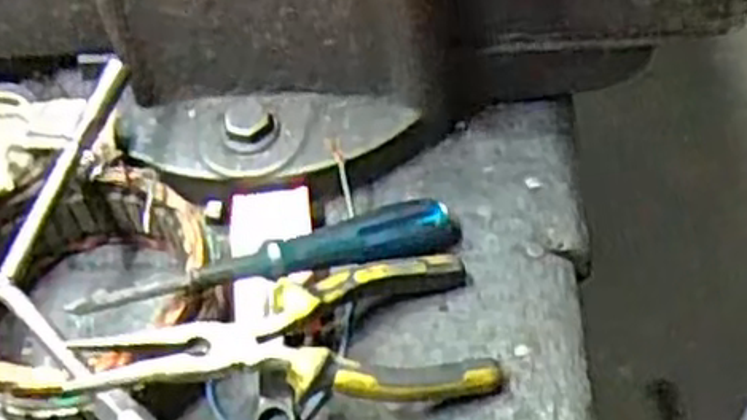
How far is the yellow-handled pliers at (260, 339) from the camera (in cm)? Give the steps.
Edge pixels: (62, 392), (506, 374)
True size parallel to the image plane ≈ 20.8 cm
Size in the image = √((506 - 62)² + (392 - 374)²) = 444 px
Focal length ≈ 1040 px
Distance from the camera = focal length · true size / size in the image = 1040 · 20.8 / 444 = 48.7 cm
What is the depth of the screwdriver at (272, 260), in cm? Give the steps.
Edge pixels: (84, 300), (463, 235)
True size parallel to the image plane ≈ 18.8 cm
Size in the image = √((463 - 84)² + (300 - 235)²) = 385 px
Distance from the camera = focal length · true size / size in the image = 1040 · 18.8 / 385 = 50.8 cm
